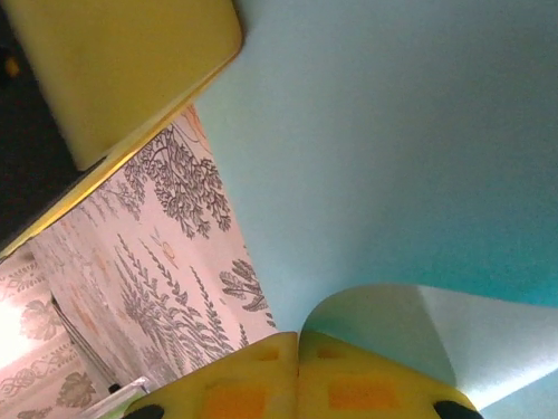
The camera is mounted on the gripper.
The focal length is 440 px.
how far the surface at (38,342) from the surface at (442,296) 71.2 centimeters.
Find the distance between the surface at (38,342) and the camera. 65.2 centimeters.
which of the surface at (442,296) and the surface at (67,310) does the camera see from farther away The surface at (67,310).
What's the depth to the surface at (413,246)? 7.7 centimeters.
is the surface at (361,247) nearer to camera compared to the surface at (173,237) Yes.
From this vantage point, how far off is the surface at (438,359)? 8.4 centimeters.
